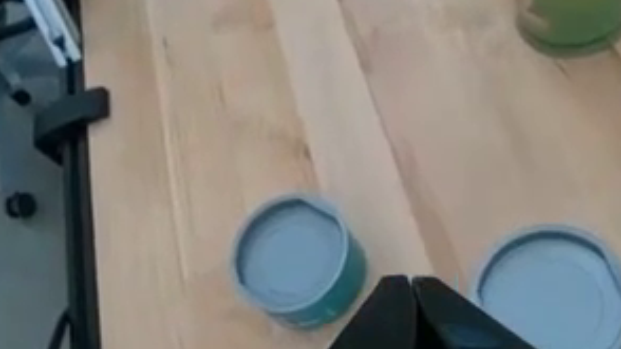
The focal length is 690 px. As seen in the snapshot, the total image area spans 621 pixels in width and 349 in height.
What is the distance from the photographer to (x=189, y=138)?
1.498ft

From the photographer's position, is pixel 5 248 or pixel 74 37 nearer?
pixel 74 37

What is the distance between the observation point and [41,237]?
1628mm

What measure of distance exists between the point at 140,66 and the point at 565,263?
13.57 inches

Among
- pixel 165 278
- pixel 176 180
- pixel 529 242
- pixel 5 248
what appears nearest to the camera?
pixel 529 242

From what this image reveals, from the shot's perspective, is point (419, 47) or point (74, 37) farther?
point (74, 37)

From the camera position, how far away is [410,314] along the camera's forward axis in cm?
8.8

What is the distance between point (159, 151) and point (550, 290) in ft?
0.915

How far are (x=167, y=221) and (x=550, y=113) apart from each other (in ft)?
0.774

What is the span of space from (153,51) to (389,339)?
1.514 ft

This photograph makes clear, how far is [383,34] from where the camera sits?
0.440 m

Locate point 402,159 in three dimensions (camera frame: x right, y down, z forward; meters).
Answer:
(0.053, -0.008, 0.390)

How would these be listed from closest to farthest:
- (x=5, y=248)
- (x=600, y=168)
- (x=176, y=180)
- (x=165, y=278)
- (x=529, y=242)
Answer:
(x=529, y=242), (x=600, y=168), (x=165, y=278), (x=176, y=180), (x=5, y=248)

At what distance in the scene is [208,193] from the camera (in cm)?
42.8

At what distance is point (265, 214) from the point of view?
0.367 meters

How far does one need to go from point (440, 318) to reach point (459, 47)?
34.9 cm

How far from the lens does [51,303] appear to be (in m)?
1.521

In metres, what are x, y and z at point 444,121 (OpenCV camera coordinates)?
(0.078, -0.030, 0.392)

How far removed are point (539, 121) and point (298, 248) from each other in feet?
0.489

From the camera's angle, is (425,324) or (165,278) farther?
(165,278)

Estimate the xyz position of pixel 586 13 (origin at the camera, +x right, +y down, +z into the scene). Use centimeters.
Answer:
(14.6, -8.5, 35.5)

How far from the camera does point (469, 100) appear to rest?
393 millimetres

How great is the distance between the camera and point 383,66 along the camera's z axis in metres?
0.427
